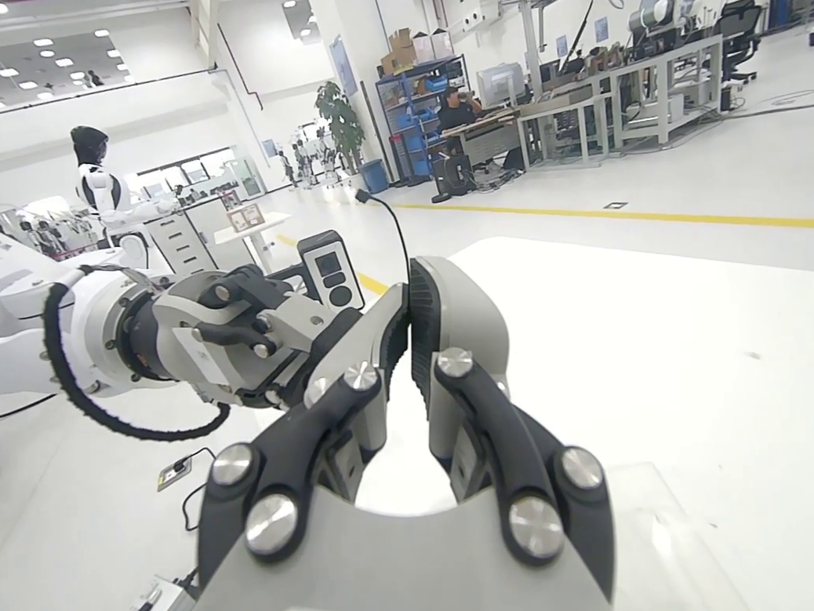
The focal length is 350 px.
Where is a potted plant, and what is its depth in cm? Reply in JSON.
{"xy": [335, 107], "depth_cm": 509.8}
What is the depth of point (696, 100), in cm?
354.2
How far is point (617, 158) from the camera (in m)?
3.437
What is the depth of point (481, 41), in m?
5.130
